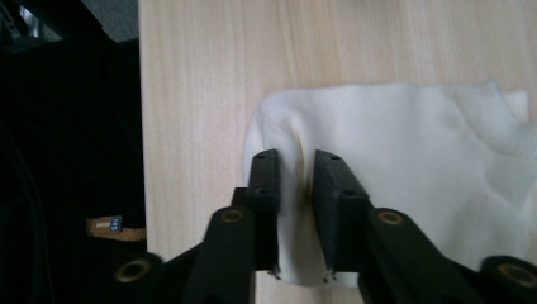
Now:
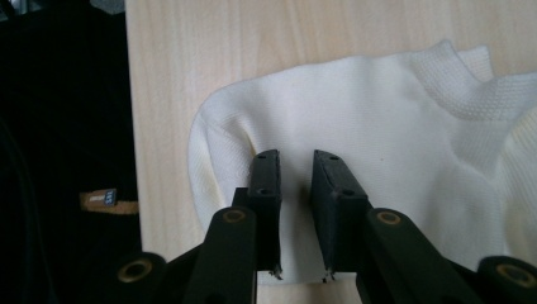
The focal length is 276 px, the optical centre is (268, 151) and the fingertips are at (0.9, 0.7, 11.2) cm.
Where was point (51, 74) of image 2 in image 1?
[63, 103]
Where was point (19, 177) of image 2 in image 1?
[31, 206]
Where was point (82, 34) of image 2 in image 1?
[95, 66]
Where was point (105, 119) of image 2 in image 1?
[114, 148]
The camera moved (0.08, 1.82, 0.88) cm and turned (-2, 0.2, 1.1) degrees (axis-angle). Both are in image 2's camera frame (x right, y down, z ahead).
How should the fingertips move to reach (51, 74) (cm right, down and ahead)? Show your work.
Same point in image 1: (63, 103)
Lens distortion: small
With the camera's turn undone = (63, 103) rotated by (2, -0.2, -1.1) degrees = (59, 97)
Disparity in y = 97 - 74 = 23 px
Pixels from centre = 97 - 151 = -54 px
Depth = (focal length * move down - pixels from centre * move ahead) / disparity = (276 * 1.82 - (-54) * 0.88) / 23 = (502.32 - (-47.52)) / 23 = 549.84 / 23 = 23.9 cm
Right of the camera ~ -19.0 cm
Down from the camera ~ -6.8 cm
Offset = (right, down, depth) - fingertips = (-19.0, -6.8, 23.9) - (0.9, 0.7, 11.2) = (-19.9, -7.5, 12.7) cm
If I closed now, would that point be between the fingertips? no
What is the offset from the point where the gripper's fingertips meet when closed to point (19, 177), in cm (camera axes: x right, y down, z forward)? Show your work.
Same point in image 1: (31, 206)
Lens distortion: small
With the camera's turn undone = (31, 206) rotated by (2, -0.2, -1.1) degrees = (32, 201)
Disparity in y = 201 - 177 = 24 px
Pixels from centre = 201 - 151 = 50 px
Depth = (focal length * move down - pixels from centre * move ahead) / disparity = (276 * 1.82 - 50 * 0.88) / 24 = (502.32 - 44) / 24 = 458.32 / 24 = 19.1 cm
Right of the camera ~ -17.4 cm
Down from the camera ~ 1.8 cm
Offset = (right, down, depth) - fingertips = (-17.4, 1.8, 19.1) - (0.9, 0.7, 11.2) = (-18.3, 1.1, 7.9) cm
If I closed now, would that point be between the fingertips? no
